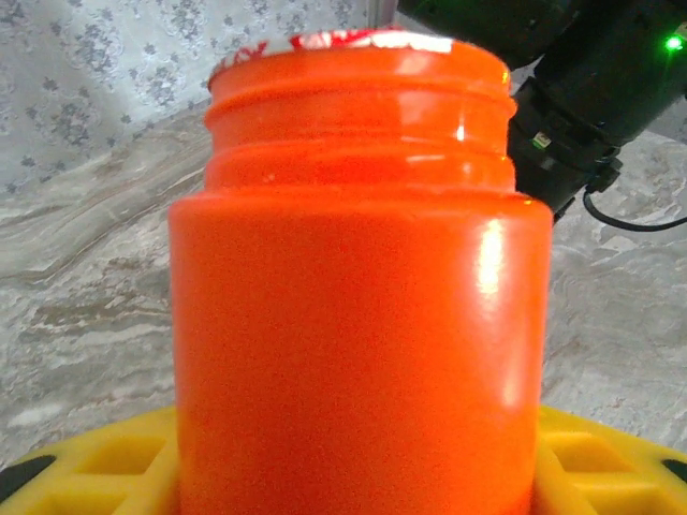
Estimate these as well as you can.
What is the distance between the camera and the bottle @ (360,321)?
Answer: approximately 0.048 m
Tell me the distance between the camera and the spot at (183,351).
Answer: approximately 0.058 m
Compare the depth of the spot at (564,158) and the spot at (141,192); which is closer to the camera?
Answer: the spot at (564,158)
Between the spot at (35,152) and the bottle @ (360,321), how far is it?
Answer: approximately 0.544 m
What distance separates the spot at (208,64) from the camera?
Answer: approximately 0.560 m
Can you tell how far the spot at (35,152) is from the camera?
Answer: approximately 0.453 m
Say the depth of the spot at (542,117).
Answer: approximately 0.188 m
